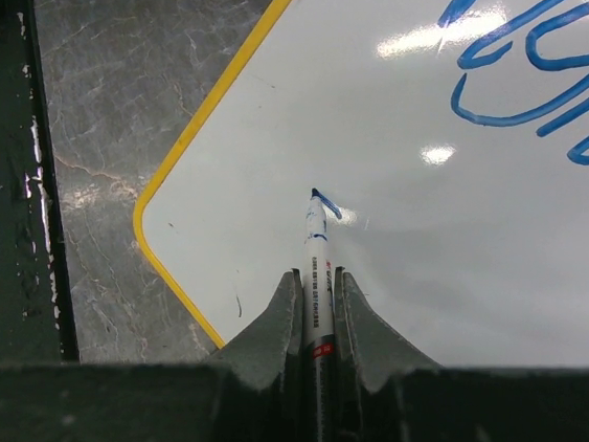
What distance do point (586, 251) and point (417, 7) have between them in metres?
0.102

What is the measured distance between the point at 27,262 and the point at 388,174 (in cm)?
23.0

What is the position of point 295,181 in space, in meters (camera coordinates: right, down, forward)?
(0.001, -0.017, 0.196)

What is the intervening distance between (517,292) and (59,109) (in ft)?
0.935

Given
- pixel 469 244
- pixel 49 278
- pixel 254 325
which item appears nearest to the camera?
pixel 254 325

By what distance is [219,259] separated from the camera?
23.2cm

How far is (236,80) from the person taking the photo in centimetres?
19.3

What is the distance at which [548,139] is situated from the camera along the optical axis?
0.476 ft

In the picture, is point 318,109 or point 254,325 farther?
point 318,109

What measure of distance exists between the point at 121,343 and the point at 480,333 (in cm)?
20.7

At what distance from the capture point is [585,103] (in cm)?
13.7

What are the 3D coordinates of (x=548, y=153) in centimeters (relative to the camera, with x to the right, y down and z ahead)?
(8.6, -2.3, 14.6)

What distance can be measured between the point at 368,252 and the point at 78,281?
18.8 cm

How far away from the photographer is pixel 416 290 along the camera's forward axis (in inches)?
7.30

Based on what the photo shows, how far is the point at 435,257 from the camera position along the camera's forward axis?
0.580ft

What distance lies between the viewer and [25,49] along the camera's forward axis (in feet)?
0.991

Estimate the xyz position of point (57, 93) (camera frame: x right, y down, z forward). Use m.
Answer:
(-0.150, -0.081, 0.299)

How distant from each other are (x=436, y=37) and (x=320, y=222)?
2.97 inches

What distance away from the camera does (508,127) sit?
5.90 inches

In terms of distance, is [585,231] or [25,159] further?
[25,159]

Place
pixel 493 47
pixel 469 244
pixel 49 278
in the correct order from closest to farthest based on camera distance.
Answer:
pixel 493 47 → pixel 469 244 → pixel 49 278

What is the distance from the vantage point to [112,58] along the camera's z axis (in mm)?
303

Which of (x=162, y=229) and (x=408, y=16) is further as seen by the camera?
(x=162, y=229)
